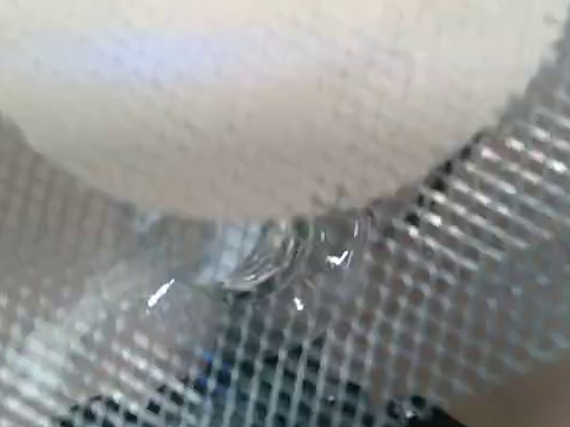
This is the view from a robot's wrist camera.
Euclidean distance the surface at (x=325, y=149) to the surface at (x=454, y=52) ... 2 centimeters
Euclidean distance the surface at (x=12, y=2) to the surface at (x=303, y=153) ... 4 centimeters
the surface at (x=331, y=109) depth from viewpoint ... 5 centimeters
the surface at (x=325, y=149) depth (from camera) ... 5 centimeters
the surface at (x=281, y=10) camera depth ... 5 centimeters
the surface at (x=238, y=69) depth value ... 5 centimeters
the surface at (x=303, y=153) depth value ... 5 centimeters
